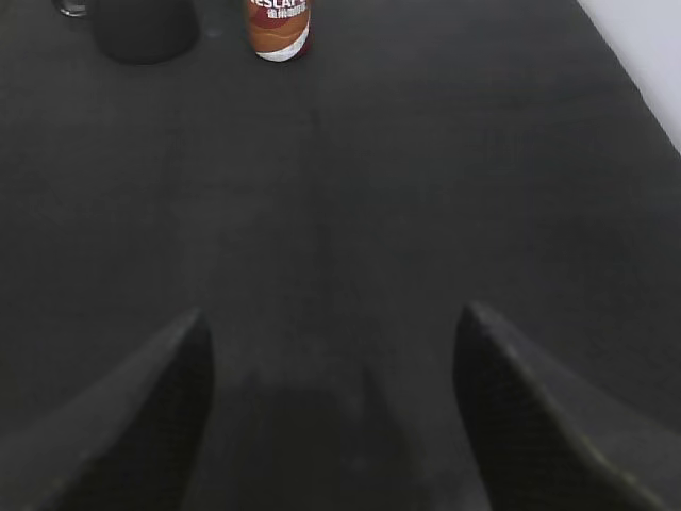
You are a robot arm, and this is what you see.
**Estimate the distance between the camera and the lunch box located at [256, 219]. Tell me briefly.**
The camera can't see the lunch box from here.

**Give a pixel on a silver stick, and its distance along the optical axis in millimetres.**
I can't answer that: there isn't a silver stick in the photo.

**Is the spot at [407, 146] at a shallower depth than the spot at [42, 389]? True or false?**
False

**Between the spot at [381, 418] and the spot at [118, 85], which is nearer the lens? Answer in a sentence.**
For the spot at [118, 85] versus the spot at [381, 418], closer to the camera is the spot at [381, 418].

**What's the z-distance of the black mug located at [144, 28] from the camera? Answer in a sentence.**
The depth at the black mug located at [144, 28] is 344 mm.

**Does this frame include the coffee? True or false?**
True

